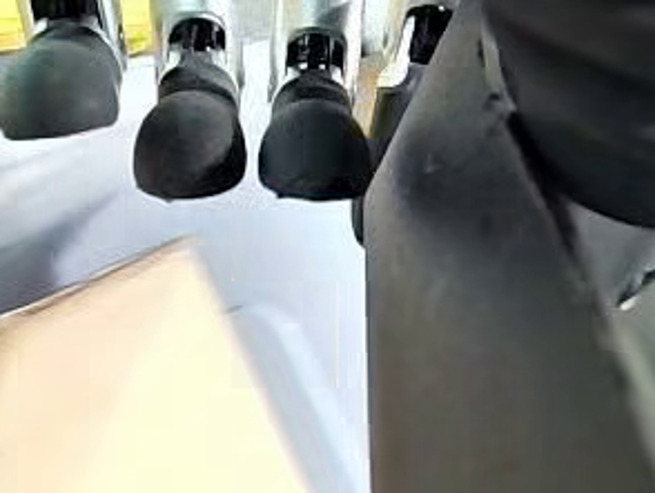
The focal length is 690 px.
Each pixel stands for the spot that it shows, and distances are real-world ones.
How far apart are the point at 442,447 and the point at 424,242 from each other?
0.024m

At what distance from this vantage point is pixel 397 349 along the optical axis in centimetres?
8.4

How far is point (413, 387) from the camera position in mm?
79

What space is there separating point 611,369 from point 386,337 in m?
0.032

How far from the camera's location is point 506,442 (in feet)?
0.213

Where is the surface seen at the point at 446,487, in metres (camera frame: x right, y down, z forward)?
(0.011, 0.023, 0.070)

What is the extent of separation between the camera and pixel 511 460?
0.209 ft

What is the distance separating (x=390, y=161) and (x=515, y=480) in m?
0.050

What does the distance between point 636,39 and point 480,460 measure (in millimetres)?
39

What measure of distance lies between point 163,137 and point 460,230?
0.069m

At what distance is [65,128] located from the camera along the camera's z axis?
118mm

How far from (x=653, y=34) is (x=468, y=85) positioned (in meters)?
0.031

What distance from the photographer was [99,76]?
121mm

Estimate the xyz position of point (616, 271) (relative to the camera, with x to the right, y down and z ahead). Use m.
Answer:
(0.029, 0.002, 0.075)

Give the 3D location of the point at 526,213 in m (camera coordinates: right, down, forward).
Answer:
(0.020, -0.003, 0.072)

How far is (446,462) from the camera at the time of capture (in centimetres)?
7.1

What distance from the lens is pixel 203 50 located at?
0.146 metres

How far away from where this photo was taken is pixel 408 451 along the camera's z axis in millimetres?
77
